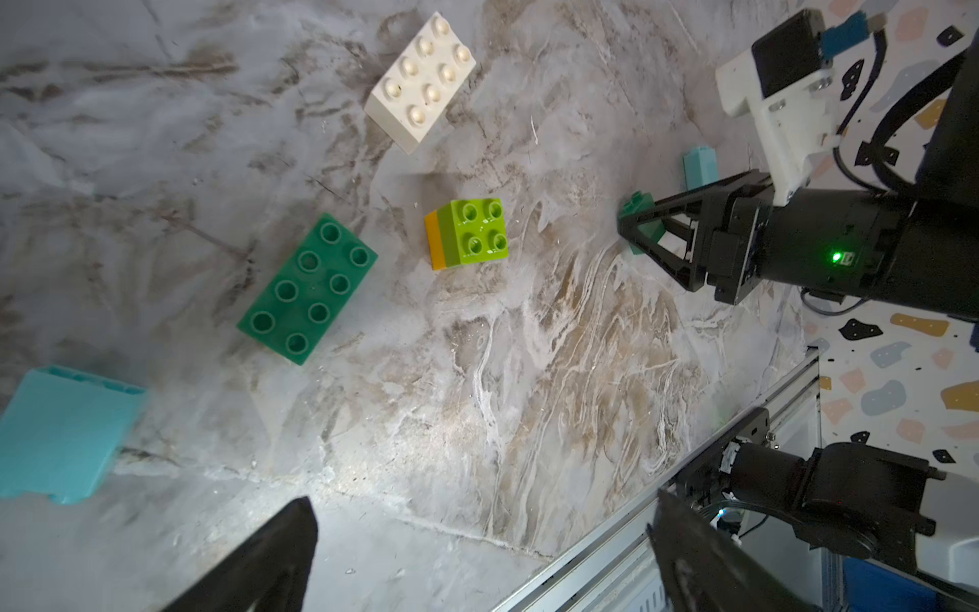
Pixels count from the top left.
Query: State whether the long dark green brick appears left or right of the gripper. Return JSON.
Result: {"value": "left"}
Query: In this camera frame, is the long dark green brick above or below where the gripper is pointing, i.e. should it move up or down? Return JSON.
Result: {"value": "up"}
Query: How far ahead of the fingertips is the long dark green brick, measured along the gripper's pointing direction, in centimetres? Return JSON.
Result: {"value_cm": 8.8}
